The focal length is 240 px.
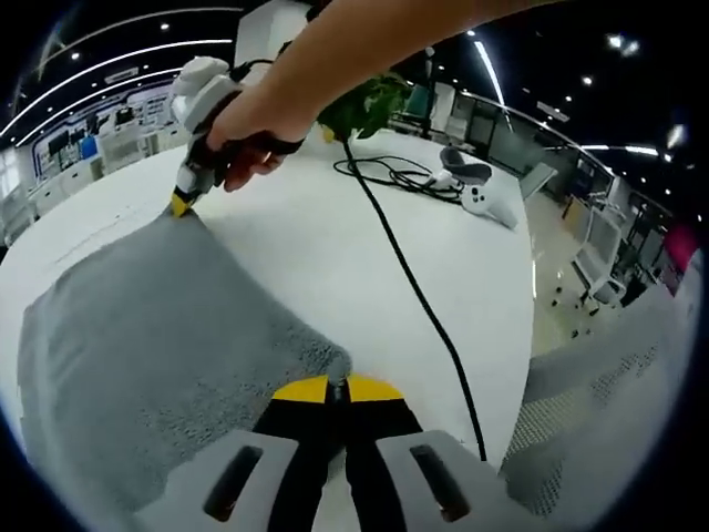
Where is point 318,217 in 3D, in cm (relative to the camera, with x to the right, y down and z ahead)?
(-3.8, -7.2, 31.2)

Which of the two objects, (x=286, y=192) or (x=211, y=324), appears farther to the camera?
(x=286, y=192)

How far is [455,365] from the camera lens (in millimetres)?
166

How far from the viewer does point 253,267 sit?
0.728ft

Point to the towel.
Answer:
(144, 333)

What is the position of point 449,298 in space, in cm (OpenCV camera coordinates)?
(10.6, 2.9, 22.6)

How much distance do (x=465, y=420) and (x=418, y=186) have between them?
0.429 metres

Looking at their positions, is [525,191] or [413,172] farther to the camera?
[525,191]

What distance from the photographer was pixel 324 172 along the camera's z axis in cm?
47.0

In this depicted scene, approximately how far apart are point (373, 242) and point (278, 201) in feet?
0.539

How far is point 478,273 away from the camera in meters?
0.267

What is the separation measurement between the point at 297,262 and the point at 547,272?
110.79 inches

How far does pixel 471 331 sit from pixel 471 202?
0.320m

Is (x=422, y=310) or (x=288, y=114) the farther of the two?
(x=422, y=310)

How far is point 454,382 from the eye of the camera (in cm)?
15.4

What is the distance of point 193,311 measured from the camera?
0.148 metres

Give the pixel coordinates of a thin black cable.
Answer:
(414, 288)

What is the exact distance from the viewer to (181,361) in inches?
4.65

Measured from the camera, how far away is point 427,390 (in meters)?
0.149
